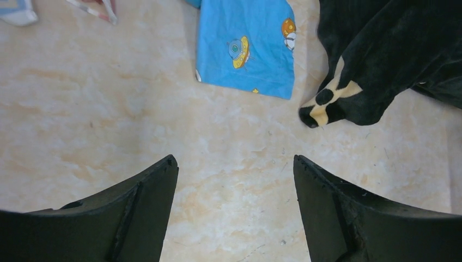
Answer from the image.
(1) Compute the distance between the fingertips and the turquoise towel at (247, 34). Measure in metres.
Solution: about 0.301 m
